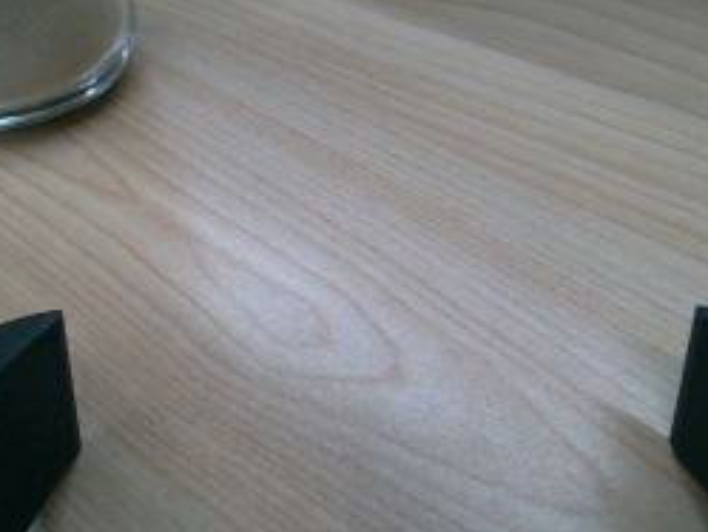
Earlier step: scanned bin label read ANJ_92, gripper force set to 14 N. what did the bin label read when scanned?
ANJ_92
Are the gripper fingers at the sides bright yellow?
No, the gripper fingers are black.
Let me know the depth of the spot at (570, 75). (in m) No need to be exact.
approx. 0.20 meters
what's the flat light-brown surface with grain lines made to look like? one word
Wood
Work out how far the spot at (550, 322) is from the table at (396, 300). (in m) No need to be exact.
approx. 0.03 meters
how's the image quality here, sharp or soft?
It's soft and a bit grainy, with a pale patch of glare on the surface.
How far into the scene is the spot at (652, 339), counting from the camera, in m? No need to be exact.
approx. 0.14 meters
